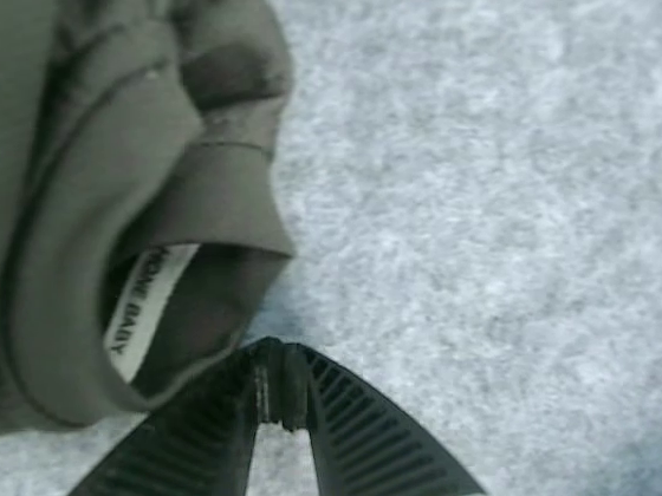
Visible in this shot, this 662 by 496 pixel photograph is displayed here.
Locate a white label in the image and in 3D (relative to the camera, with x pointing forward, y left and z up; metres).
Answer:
[144, 301], at (0.116, 0.040, -0.012)

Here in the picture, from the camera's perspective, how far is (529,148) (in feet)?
0.371

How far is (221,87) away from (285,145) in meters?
0.017

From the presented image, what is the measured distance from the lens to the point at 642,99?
112mm

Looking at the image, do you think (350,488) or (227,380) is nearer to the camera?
(350,488)

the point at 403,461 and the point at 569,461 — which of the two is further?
the point at 569,461

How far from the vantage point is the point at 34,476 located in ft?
0.399

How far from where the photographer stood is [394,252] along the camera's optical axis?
116 mm

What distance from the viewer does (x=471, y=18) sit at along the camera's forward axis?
4.26 inches

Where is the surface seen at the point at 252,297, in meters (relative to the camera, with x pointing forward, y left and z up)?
(0.114, 0.017, -0.010)

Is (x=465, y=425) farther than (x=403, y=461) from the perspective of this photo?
Yes

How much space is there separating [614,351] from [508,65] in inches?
2.67

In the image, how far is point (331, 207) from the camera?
4.48 inches

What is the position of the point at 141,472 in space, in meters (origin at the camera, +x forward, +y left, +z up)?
(0.083, 0.029, -0.035)

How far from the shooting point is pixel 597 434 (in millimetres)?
125

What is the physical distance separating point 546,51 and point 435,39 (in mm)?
23

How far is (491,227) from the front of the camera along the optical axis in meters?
0.116

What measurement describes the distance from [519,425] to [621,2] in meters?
0.093
